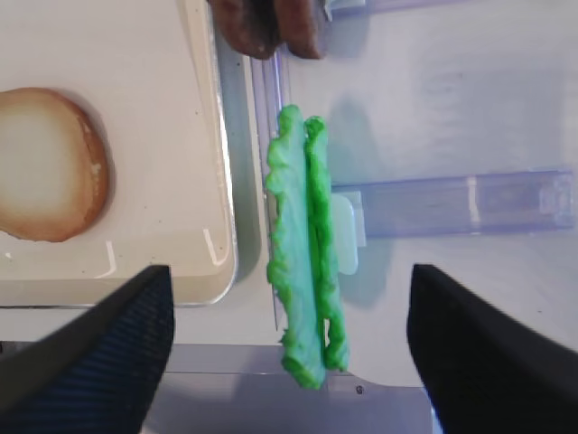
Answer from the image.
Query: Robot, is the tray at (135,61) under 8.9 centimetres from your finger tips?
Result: No.
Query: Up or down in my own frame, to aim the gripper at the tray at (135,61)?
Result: Up.
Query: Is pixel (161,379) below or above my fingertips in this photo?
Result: Below.
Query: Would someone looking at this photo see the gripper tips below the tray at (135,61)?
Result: Yes.
